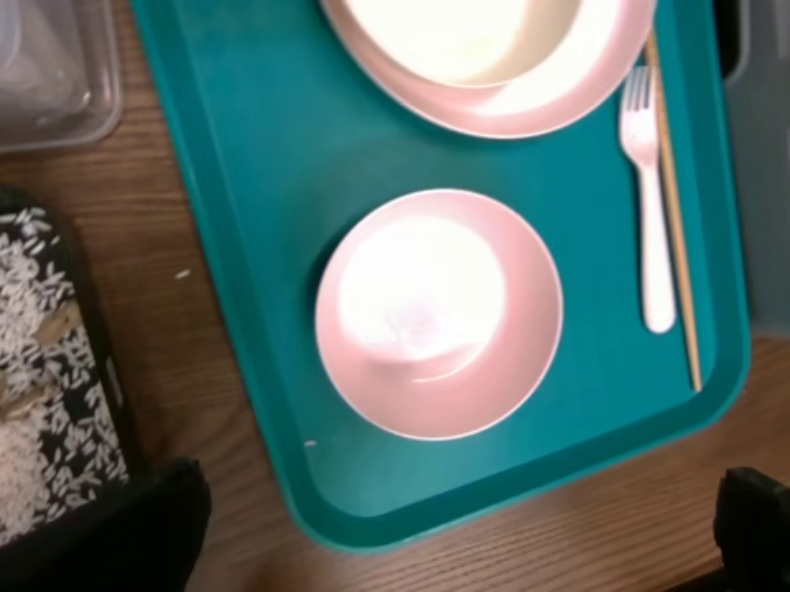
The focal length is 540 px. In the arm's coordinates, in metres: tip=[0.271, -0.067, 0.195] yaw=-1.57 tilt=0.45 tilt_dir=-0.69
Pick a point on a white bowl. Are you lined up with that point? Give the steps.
White bowl: at (468, 43)
Spot straight below the gripper: (351, 321)
Gap right in the image ≈ 0.062 m
Gap up in the image ≈ 0.146 m
Image right, in the arm's axes = (cos(yaw), sin(yaw)) = (cos(-1.57), sin(-1.57)) = (0.001, -1.000)
Image up, in the arm's axes = (-sin(yaw), cos(yaw)) = (1.000, 0.001)
Move = gap right · image right + gap up · image up = 0.062 · (0.001, -1.000) + 0.146 · (1.000, 0.001) = (0.146, -0.062) m
Goal = tip + move = (0.271, -0.067) + (0.146, -0.062) = (0.417, -0.129) m
Length of the move = √(0.146² + (-0.062)²) = 0.159 m
Lined up (within 0.02 m)? 0.159 ≥ 0.02, so no
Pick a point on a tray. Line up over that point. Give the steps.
Tray: at (303, 148)
Spot straight below the gripper: (351, 321)
Gap right in the image ≈ -0.023 m
Gap up in the image ≈ 0.089 m
Image right, in the arm's axes = (cos(yaw), sin(yaw)) = (cos(-1.57), sin(-1.57)) = (0.001, -1.000)
Image up, in the arm's axes = (-sin(yaw), cos(yaw)) = (1.000, 0.001)
Move = gap right · image right + gap up · image up = -0.023 · (0.001, -1.000) + 0.089 · (1.000, 0.001) = (0.089, 0.023) m
Goal = tip + move = (0.271, -0.067) + (0.089, 0.023) = (0.360, -0.044) m
Length of the move = √(0.089² + 0.023²) = 0.092 m
Lined up before the move (within 0.02 m)? 0.092 ≥ 0.02, so no
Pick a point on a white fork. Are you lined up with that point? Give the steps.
White fork: at (639, 140)
Spot straight below the gripper: (351, 321)
Gap right in the image ≈ 0.169 m
Gap up in the image ≈ 0.103 m
Image right, in the arm's axes = (cos(yaw), sin(yaw)) = (cos(-1.57), sin(-1.57)) = (0.001, -1.000)
Image up, in the arm's axes = (-sin(yaw), cos(yaw)) = (1.000, 0.001)
Move = gap right · image right + gap up · image up = 0.169 · (0.001, -1.000) + 0.103 · (1.000, 0.001) = (0.103, -0.169) m
Goal = tip + move = (0.271, -0.067) + (0.103, -0.169) = (0.374, -0.236) m
Length of the move = √(0.103² + (-0.169)²) = 0.198 m
Lined up (within 0.02 m)? 0.198 ≥ 0.02, so no
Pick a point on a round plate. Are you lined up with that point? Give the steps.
Round plate: at (435, 372)
Spot straight below the gripper: (351, 321)
Gap right in the image ≈ 0.045 m
Gap up in the image ≈ -0.031 m
Image right, in the arm's axes = (cos(yaw), sin(yaw)) = (cos(-1.57), sin(-1.57)) = (0.001, -1.000)
Image up, in the arm's axes = (-sin(yaw), cos(yaw)) = (1.000, 0.001)
Move = gap right · image right + gap up · image up = 0.045 · (0.001, -1.000) + (-0.031) · (1.000, 0.001) = (-0.031, -0.045) m
Goal = tip + move = (0.271, -0.067) + (-0.031, -0.045) = (0.240, -0.112) m
Length of the move = √((-0.031)² + (-0.045)²) = 0.055 m
Lined up (within 0.02 m)? 0.055 ≥ 0.02, so no
